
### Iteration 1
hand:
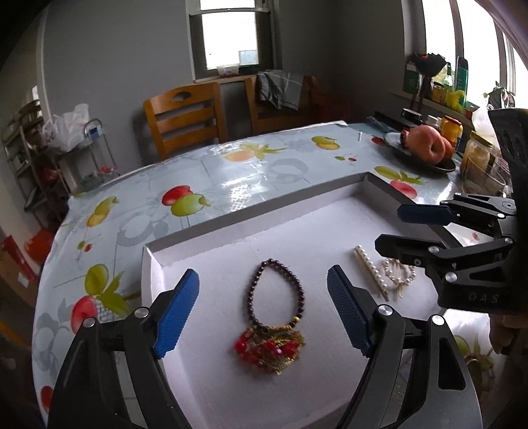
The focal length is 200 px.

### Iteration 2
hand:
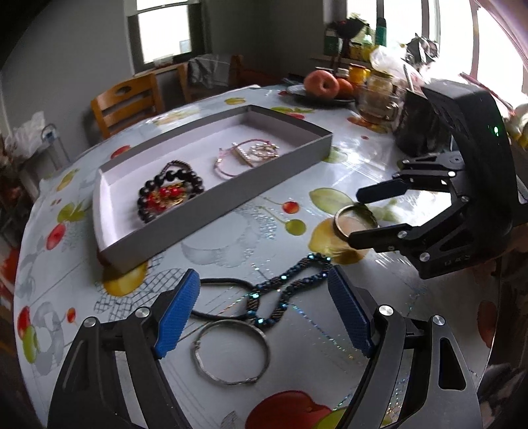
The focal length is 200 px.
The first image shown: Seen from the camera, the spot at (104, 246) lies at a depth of twenty-three centimetres.
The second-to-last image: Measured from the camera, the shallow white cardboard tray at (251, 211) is twenty-one centimetres away.
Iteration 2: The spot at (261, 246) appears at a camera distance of seventeen centimetres.
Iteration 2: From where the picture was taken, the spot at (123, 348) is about six centimetres away.
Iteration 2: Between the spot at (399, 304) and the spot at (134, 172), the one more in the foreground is the spot at (399, 304).
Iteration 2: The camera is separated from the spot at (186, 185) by twenty-three centimetres.
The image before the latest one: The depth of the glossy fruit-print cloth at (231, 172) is thirty-five centimetres.
